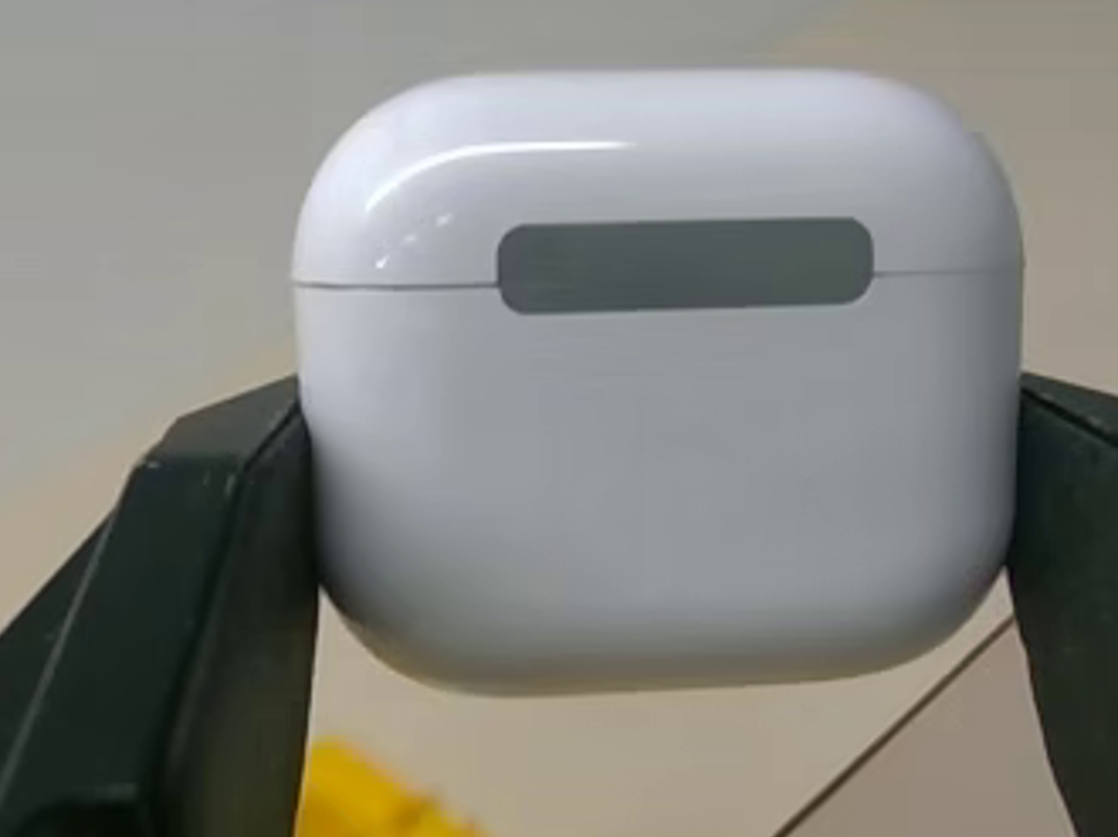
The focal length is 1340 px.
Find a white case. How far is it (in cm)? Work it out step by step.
Location: (658, 340)
Edges: (303, 381), (1014, 381)
Span in the image = 1014 - 303 = 711 px
Actual span ≈ 4.8 cm
Depth = focal length · actual span / span in the image = 1340 · 4.8 / 711 = 9.0 cm
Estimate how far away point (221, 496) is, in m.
0.08
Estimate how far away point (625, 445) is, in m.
0.09
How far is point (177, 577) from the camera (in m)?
0.07
